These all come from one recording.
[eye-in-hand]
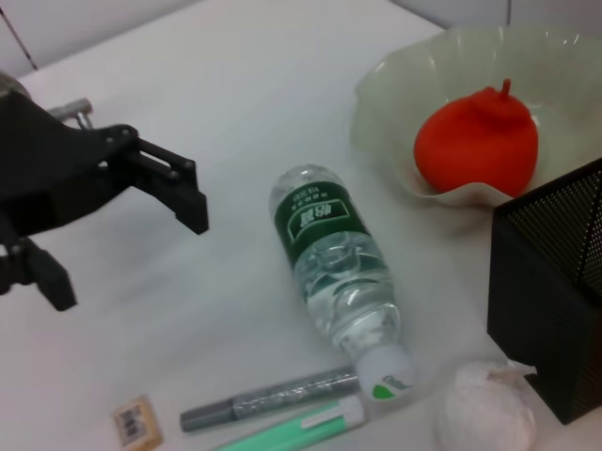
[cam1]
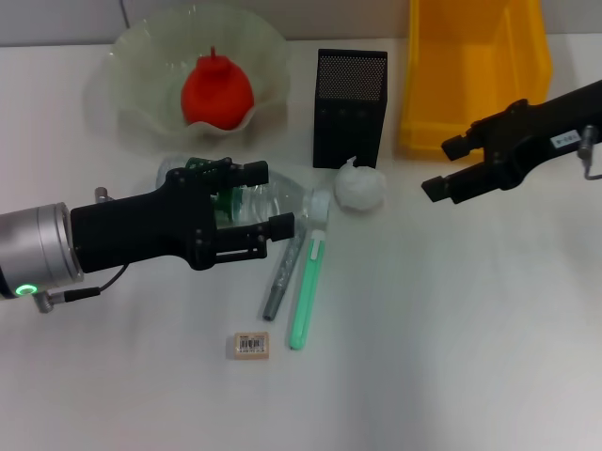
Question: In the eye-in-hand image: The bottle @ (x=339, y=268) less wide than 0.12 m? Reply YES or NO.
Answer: YES

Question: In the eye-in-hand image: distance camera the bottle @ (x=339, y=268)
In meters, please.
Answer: 0.346

